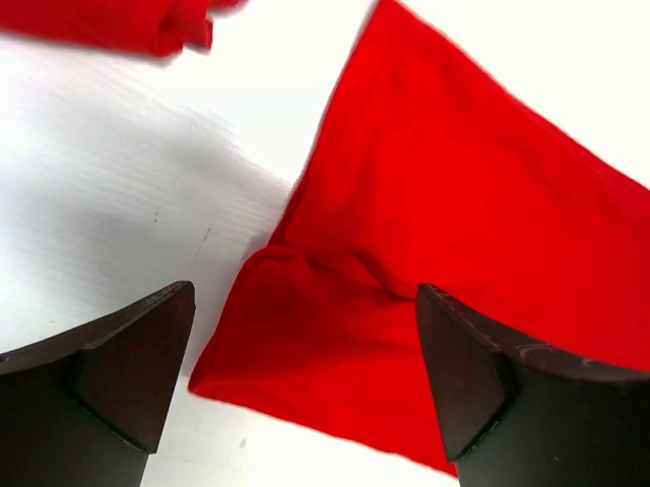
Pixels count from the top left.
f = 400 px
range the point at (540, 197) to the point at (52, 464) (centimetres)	24.3
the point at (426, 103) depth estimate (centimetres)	19.8
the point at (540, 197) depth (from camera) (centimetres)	22.5
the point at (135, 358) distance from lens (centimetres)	10.5
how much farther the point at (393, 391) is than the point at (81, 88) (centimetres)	8.1
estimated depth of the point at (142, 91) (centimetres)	17.3
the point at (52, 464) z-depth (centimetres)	7.5
